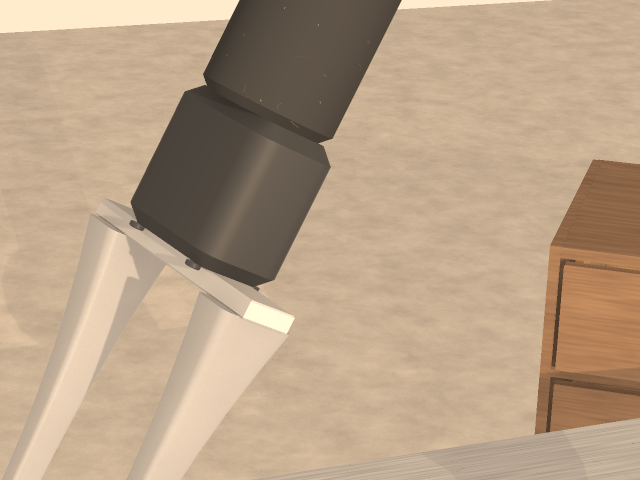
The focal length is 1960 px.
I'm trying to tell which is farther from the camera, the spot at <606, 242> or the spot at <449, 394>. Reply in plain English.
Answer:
The spot at <449, 394> is the farther one.
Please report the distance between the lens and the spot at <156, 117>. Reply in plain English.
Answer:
I'd say 14ft.
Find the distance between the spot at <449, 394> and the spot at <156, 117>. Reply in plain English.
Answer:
Around 5ft, point to point.
